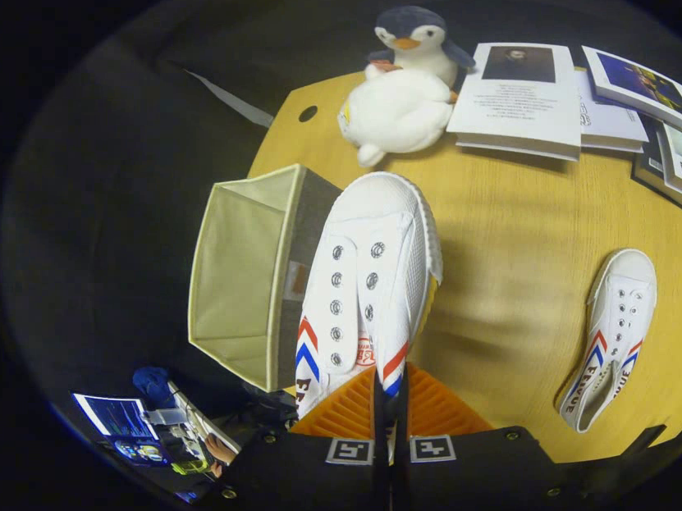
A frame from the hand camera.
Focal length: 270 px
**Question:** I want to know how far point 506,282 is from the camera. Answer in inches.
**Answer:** around 11.1 inches

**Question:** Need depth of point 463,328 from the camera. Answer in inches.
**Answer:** around 12.1 inches

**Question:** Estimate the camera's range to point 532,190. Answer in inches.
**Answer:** around 10.8 inches

